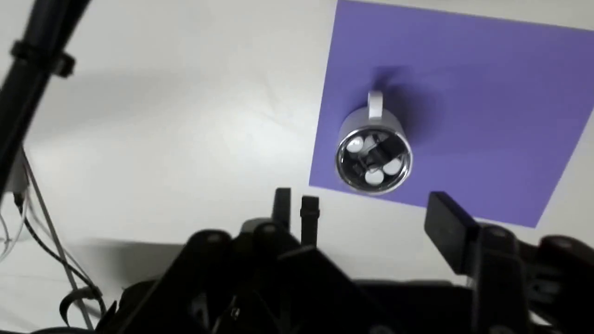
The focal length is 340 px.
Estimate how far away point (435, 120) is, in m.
0.453
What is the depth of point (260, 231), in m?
0.120
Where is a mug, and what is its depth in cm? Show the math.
Position in the image: (374, 152)
Edge pixels: (336, 169), (402, 128)
Size in the image = sqrt((402 - 336)^2 + (169 - 128)^2) = 78 px
Actual size: about 8.6 cm
Depth = focal length * actual size / size in the image = 340 * 8.6 / 78 = 37.5 cm
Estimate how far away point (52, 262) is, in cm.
67.9
